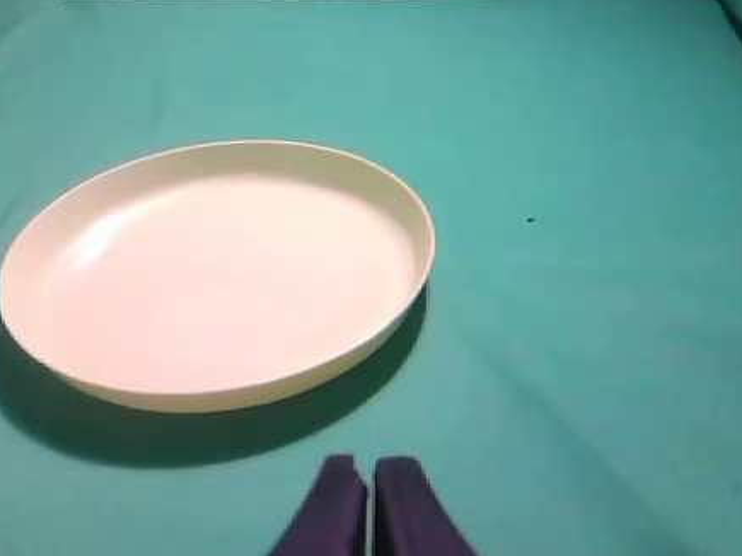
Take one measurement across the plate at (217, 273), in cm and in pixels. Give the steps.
True span ≈ 18.2 cm
Edges: (1, 313), (435, 240)
Apparent span = √((435 − 1)² + (313 − 240)²) = 440 px
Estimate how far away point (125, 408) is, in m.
0.320
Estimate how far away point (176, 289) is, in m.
0.378
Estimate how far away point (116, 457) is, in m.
0.301
